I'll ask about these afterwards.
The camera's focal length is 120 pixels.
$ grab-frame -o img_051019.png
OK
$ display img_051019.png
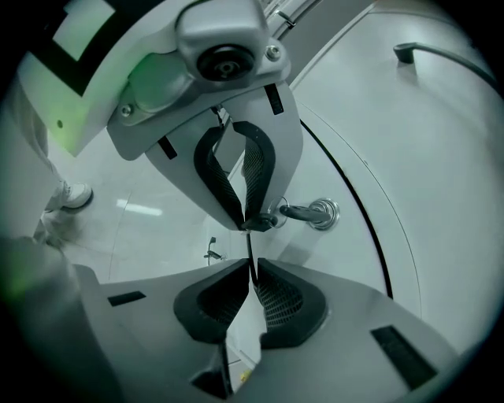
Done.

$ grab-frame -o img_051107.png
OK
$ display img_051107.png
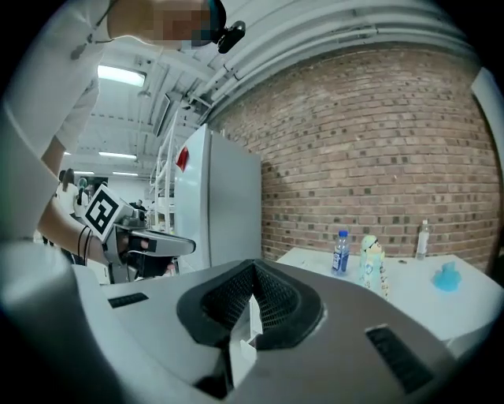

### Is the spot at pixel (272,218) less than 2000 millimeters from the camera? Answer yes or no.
Yes.

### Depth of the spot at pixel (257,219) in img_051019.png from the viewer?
96 millimeters from the camera.

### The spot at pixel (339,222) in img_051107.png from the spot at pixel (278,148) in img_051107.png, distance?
~741 millimeters

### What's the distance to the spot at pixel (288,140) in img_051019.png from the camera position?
Approximately 91 millimeters.

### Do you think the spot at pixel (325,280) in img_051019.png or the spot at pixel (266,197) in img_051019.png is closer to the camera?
The spot at pixel (325,280) in img_051019.png is closer.

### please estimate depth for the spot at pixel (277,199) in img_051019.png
Roughly 119 millimeters.

